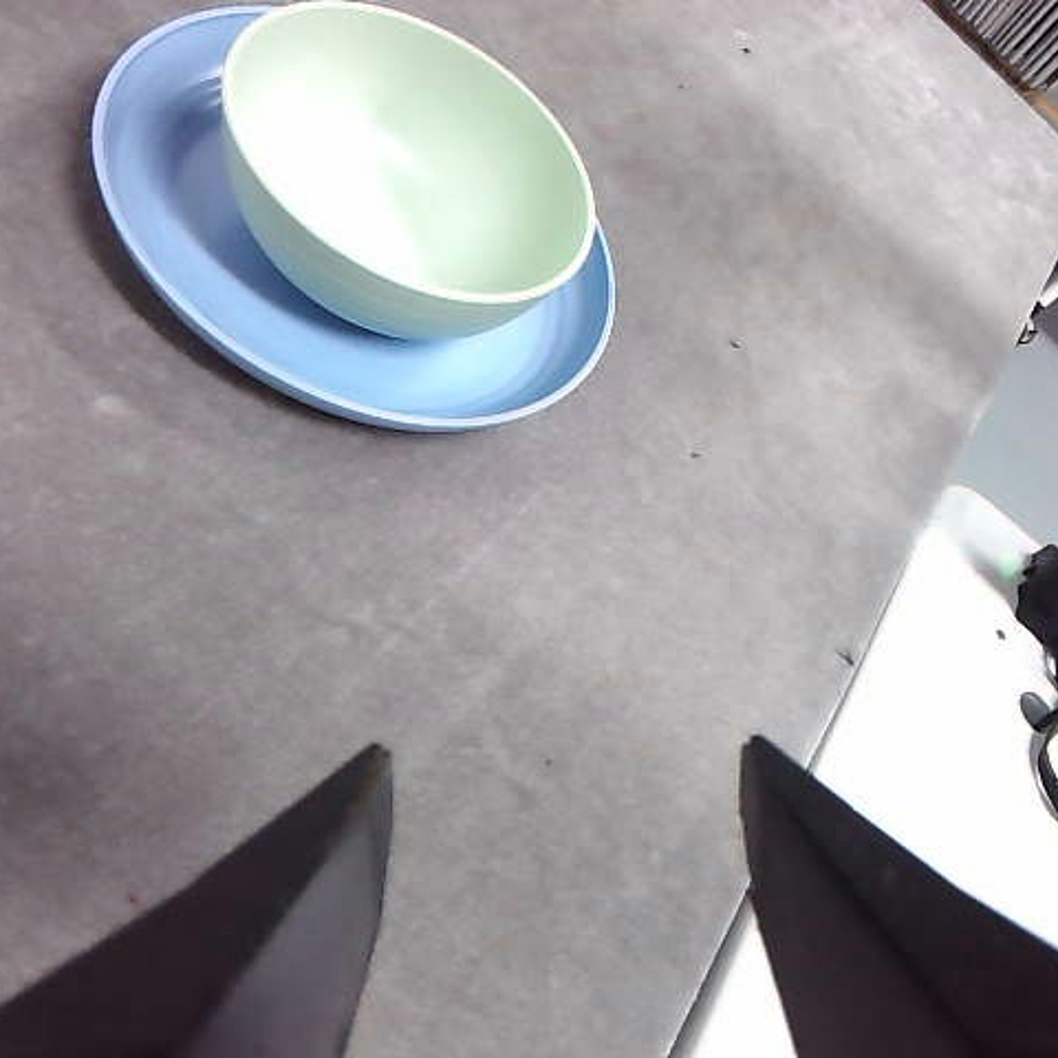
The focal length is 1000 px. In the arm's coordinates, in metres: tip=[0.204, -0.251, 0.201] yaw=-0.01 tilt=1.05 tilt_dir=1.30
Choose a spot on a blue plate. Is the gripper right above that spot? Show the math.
Blue plate: at (159, 159)
Spot straight below the gripper: (289, 1029)
Error right in the picture ≈ -0.096 m
Error up in the picture ≈ 0.272 m
Picture right, in the arm's axes = (cos(yaw), sin(yaw)) = (cos(-0.01), sin(-0.01)) = (1.000, -0.010)
Picture up, in the arm's axes = (-sin(yaw), cos(yaw)) = (0.010, 1.000)
Move = error right × picture right + error up × picture up = -0.096 × (1.000, -0.010) + 0.272 × (0.010, 1.000) = (-0.093, 0.273) m
Target = tip + move = (0.204, -0.251) + (-0.093, 0.273) = (0.111, 0.022) m
Length of the move = √((-0.093)² + 0.273²) = 0.288 m
Lined up (within 0.02 m)? 0.288 ≥ 0.02, so no
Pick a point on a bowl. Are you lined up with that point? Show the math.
Bowl: at (413, 188)
Spot straight below the gripper: (289, 1029)
Error right in the picture ≈ -0.005 m (measured in the arm's xy plane; from this camera angle, the point appears right of the landing spot)
Error up in the picture ≈ 0.313 m
Picture right, in the arm's axes = (cos(yaw), sin(yaw)) = (cos(-0.01), sin(-0.01)) = (1.000, -0.010)
Picture up, in the arm's axes = (-sin(yaw), cos(yaw)) = (0.010, 1.000)
Move = error right × picture right + error up × picture up = -0.005 × (1.000, -0.010) + 0.313 × (0.010, 1.000) = (-0.002, 0.313) m
Target = tip + move = (0.204, -0.251) + (-0.002, 0.313) = (0.202, 0.062) m
Length of the move = √((-0.002)² + 0.313²) = 0.313 m
Lined up (within 0.02 m)? 0.313 ≥ 0.02, so no
